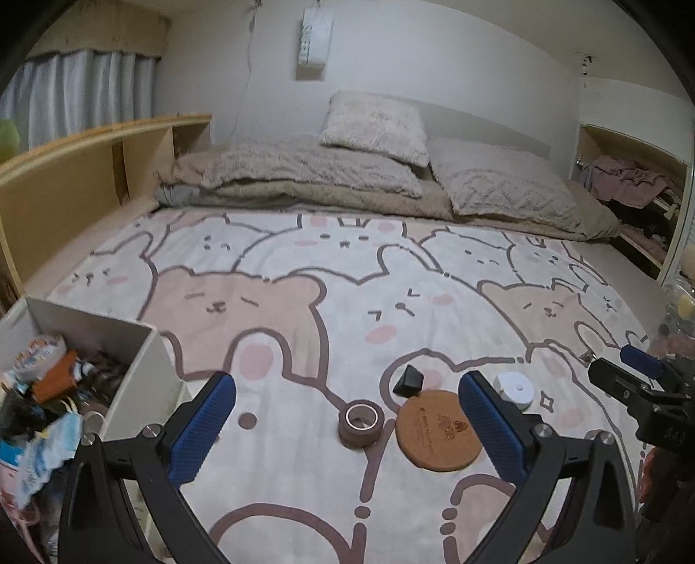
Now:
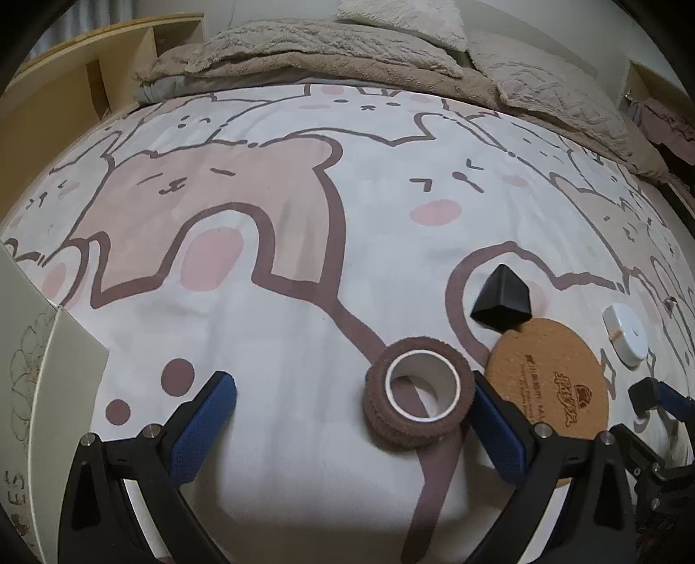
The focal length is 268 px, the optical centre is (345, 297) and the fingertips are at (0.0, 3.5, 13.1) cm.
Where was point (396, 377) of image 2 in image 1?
[353, 418]
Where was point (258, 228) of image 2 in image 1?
[280, 346]
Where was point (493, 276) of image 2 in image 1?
[404, 371]
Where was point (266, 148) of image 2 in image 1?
[277, 285]
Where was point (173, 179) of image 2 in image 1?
[214, 300]
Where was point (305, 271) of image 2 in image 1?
[309, 372]
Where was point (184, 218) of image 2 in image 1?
[232, 334]
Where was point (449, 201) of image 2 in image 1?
[390, 326]
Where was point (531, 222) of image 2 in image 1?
[446, 330]
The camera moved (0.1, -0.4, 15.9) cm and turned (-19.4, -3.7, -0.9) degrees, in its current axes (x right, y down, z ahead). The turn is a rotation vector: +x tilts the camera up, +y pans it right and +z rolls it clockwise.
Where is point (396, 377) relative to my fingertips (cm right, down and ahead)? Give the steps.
Match in image 1: (353, 418)
Lens distortion: too large to triangulate
Depth by eye ≈ 11.7 cm
Right of the camera ≈ 2.4 cm
Down from the camera ≈ 3.7 cm
From the fingertips = (right, down, depth) - fingertips = (2.4, 3.7, 11.7) - (0.0, 3.5, 13.1) = (2.4, 0.2, -1.4) cm
Between the fingers? maybe
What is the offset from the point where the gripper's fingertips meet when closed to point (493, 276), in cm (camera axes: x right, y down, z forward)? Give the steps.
Match in image 1: (404, 371)
Lens distortion: too large to triangulate
Depth by eye ≈ 13.6 cm
Right of the camera ≈ 8.5 cm
Down from the camera ≈ -1.2 cm
From the fingertips = (right, down, depth) - fingertips = (8.5, -1.2, 13.6) - (0.0, 3.5, 13.1) = (8.5, -4.7, 0.5) cm
Between the fingers? no
